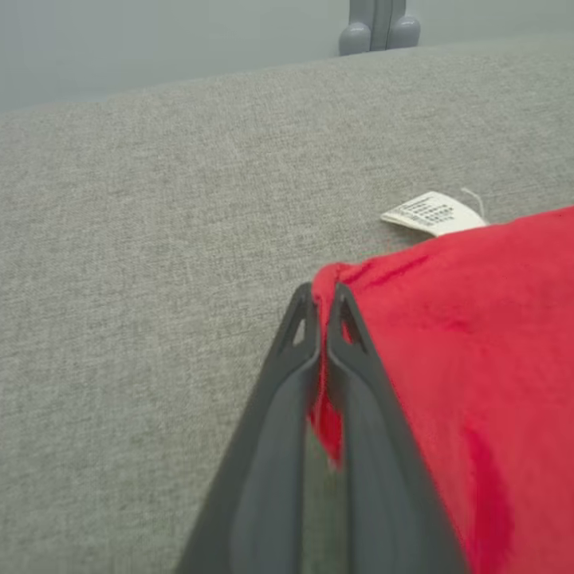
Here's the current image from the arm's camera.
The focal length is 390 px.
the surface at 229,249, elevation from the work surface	0.000 metres
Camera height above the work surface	0.116 metres
